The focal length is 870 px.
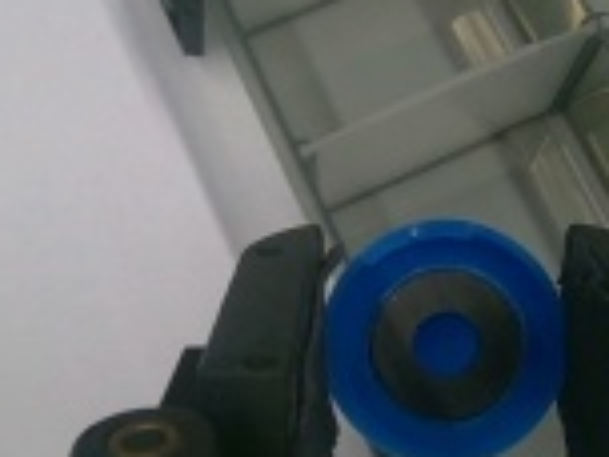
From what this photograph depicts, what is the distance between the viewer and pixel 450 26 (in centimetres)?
21.1

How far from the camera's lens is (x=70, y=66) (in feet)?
0.70

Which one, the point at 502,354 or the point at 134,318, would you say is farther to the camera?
the point at 134,318

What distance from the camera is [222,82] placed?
0.21 m

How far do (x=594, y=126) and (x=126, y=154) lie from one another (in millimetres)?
108

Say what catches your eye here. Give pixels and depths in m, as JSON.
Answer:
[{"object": "round blue plastic disc", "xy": [442, 342], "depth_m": 0.093}]

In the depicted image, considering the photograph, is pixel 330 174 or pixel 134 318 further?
pixel 134 318

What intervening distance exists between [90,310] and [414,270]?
4.81 inches

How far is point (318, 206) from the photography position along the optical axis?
0.525ft

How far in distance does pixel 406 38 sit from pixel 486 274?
0.13 m

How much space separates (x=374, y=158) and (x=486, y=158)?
1.38 inches

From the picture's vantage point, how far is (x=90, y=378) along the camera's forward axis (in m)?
0.20

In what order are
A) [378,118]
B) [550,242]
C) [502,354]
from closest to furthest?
[502,354] → [378,118] → [550,242]

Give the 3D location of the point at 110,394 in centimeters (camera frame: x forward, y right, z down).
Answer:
(19.4, -4.2, 3.7)

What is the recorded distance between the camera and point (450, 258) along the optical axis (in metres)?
0.09

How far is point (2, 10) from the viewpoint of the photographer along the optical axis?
0.719 ft

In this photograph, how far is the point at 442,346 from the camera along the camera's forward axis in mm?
93

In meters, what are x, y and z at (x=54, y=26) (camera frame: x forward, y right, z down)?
(0.217, -0.060, -0.049)
